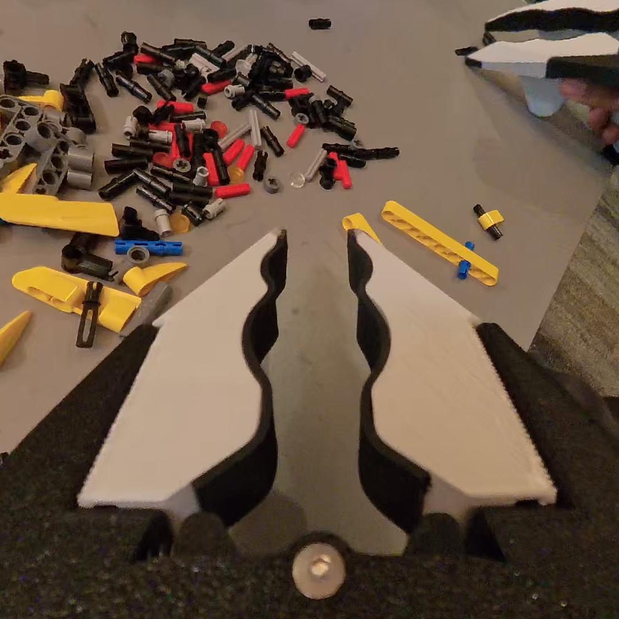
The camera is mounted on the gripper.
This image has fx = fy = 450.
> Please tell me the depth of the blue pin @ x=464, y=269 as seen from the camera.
Approximately 229mm
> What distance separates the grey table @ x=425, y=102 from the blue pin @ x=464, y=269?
Approximately 136mm
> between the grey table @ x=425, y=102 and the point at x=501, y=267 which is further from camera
The grey table @ x=425, y=102
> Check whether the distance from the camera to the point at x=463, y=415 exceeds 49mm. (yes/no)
Yes
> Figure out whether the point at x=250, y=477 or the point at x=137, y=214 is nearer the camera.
The point at x=250, y=477
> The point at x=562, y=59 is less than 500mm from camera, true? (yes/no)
Yes
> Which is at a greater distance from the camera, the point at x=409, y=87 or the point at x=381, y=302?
The point at x=409, y=87
